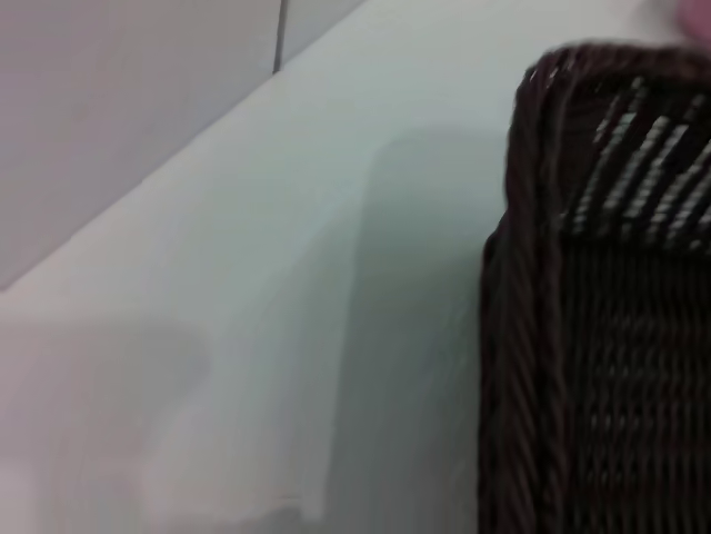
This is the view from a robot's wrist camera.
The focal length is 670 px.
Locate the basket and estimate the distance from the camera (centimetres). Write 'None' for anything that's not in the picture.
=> x=589, y=299, 27.2 cm
